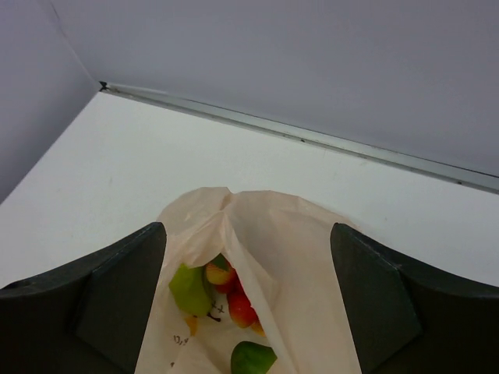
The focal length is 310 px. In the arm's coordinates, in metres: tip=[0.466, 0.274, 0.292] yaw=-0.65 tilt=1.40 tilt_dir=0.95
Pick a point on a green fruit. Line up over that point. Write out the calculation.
Green fruit: pixel (252, 358)
Spot straight below the gripper: (284, 316)
Error right in the image: about -0.035 m
Error up in the image: about -0.049 m
Image right, in the arm's axes = (cos(yaw), sin(yaw)) = (cos(-0.65), sin(-0.65)) = (0.796, -0.605)
Image up, in the arm's axes = (-sin(yaw), cos(yaw)) = (0.605, 0.796)
Move = error right * image right + error up * image up = -0.035 * (0.796, -0.605) + (-0.049) * (0.605, 0.796) = (-0.058, -0.018) m
Goal = tip + move = (0.466, 0.274) + (-0.058, -0.018) = (0.408, 0.256) m
Length of the move = sqrt((-0.058)^2 + (-0.018)^2) = 0.061 m
Lined up to begin with (within 0.02 m)? 0.061 >= 0.02, so no
